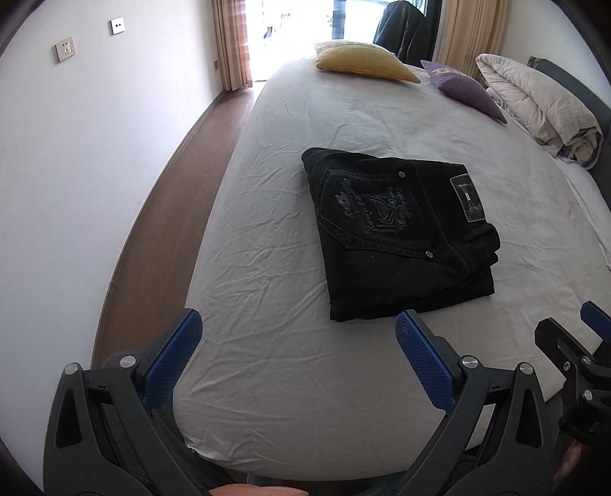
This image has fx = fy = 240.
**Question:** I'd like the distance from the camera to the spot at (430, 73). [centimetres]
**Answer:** 82.0 cm

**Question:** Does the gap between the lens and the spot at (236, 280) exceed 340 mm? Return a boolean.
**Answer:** False

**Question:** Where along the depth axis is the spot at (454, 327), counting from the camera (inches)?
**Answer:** 8.5 in

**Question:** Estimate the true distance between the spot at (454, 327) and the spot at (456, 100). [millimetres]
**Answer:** 1063 mm

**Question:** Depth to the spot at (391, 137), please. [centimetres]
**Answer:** 42.0 cm

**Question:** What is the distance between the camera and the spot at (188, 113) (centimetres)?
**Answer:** 131.7 cm

